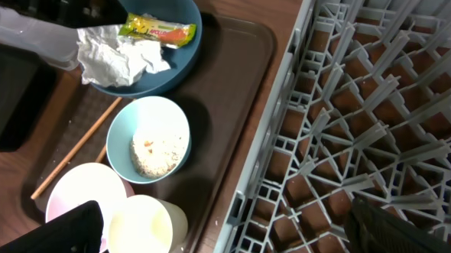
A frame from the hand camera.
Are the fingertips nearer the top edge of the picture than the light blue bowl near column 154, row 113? No.
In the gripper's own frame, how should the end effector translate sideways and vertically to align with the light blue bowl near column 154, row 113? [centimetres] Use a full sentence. Move the gripper 9.8 cm to the left and 5.6 cm down.
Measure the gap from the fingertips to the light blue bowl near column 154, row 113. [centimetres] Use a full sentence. Measured at the fingertips, my distance to the light blue bowl near column 154, row 113 is 28.8 cm.
